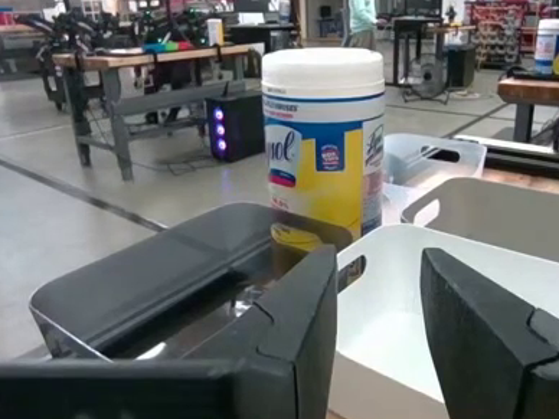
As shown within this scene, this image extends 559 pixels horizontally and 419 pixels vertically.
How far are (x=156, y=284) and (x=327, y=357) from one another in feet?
1.056

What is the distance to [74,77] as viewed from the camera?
3407 mm

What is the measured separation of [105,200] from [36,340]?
1.349 meters

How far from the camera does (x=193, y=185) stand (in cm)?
317.6

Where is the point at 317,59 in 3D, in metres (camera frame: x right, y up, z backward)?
(0.030, 0.117, -0.362)

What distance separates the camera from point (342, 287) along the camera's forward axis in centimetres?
34.6

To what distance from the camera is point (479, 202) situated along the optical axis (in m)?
0.471

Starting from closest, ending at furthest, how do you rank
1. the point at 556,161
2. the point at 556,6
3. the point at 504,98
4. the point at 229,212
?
the point at 229,212, the point at 556,161, the point at 504,98, the point at 556,6

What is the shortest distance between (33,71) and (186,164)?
11.027 feet

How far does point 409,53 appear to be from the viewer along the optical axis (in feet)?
17.082

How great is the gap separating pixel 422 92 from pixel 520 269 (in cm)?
524.2

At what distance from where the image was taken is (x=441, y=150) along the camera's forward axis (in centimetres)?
63.1

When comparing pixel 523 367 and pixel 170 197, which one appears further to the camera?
pixel 170 197

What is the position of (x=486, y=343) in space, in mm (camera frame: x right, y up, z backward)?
(31, -20, -68)

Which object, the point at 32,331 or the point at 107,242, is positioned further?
the point at 107,242

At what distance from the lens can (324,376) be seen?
0.282 ft

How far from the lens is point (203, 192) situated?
302.2cm

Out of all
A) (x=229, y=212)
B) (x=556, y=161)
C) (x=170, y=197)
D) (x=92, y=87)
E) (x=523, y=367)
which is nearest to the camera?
(x=523, y=367)

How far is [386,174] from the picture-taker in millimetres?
674

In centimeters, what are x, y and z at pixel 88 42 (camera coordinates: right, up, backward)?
(-127.3, 113.1, -330.1)

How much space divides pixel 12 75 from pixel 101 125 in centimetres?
257.1

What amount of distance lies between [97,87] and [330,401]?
3.512m

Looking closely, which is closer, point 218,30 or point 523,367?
point 523,367
